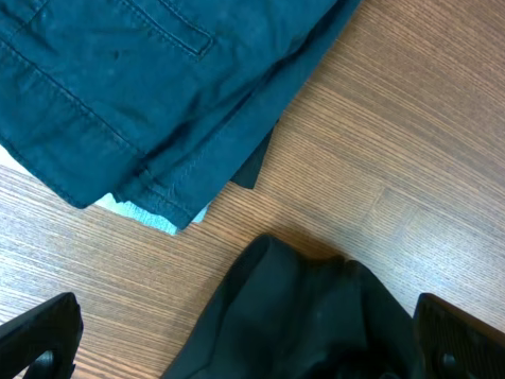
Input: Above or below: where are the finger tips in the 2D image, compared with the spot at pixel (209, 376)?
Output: In the 2D image, the finger tips are above the spot at pixel (209, 376).
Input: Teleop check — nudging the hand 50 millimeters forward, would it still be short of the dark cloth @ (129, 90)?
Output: yes
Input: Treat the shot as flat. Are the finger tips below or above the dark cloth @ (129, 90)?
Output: The finger tips appear below the dark cloth @ (129, 90) in the shot.
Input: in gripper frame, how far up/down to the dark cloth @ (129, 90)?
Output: It's 43 millimeters up.
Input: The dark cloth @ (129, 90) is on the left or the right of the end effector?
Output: I'd say left.
